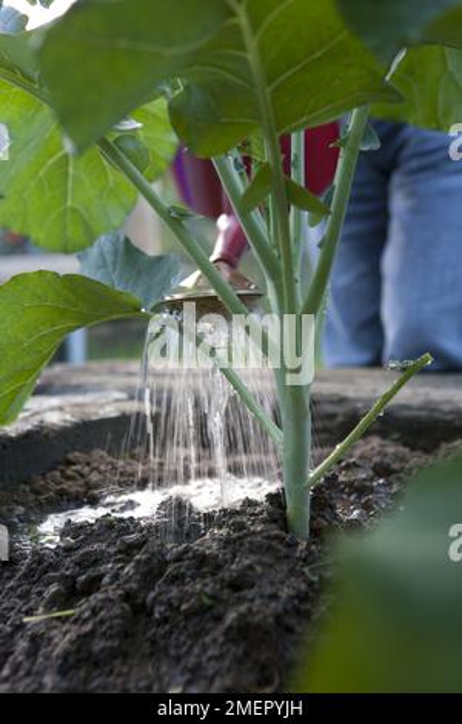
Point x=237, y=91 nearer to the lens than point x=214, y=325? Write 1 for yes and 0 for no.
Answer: 1
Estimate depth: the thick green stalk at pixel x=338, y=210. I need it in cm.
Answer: 91.5cm
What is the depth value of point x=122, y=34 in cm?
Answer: 71.2cm
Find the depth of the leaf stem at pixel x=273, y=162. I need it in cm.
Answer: 84.6cm
